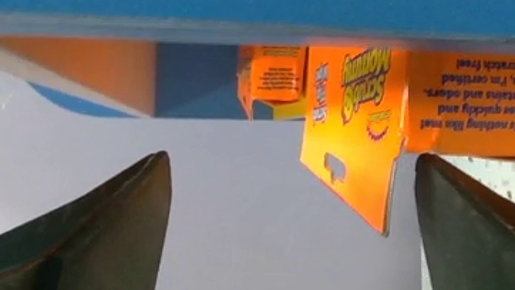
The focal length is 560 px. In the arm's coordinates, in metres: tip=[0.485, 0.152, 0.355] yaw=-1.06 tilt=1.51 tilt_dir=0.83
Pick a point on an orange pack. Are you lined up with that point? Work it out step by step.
Orange pack: pixel (379, 103)
Spot straight below the gripper: (367, 169)
Gap right in the image ≈ 0.013 m
Gap up in the image ≈ 0.015 m
Image right, in the arm's axes = (cos(yaw), sin(yaw)) = (cos(-1.06), sin(-1.06)) = (0.489, -0.872)
Image up, in the arm's axes = (-sin(yaw), cos(yaw)) = (0.872, 0.489)
Move = gap right × image right + gap up × image up = 0.013 × (0.489, -0.872) + 0.015 × (0.872, 0.489) = (0.019, -0.004) m
New position = tip + move = (0.485, 0.152) + (0.019, -0.004) = (0.504, 0.148) m
Distance to move = √(0.019² + (-0.004)²) = 0.019 m
Lined up (within 0.02 m)? 0.019 < 0.02, so yes
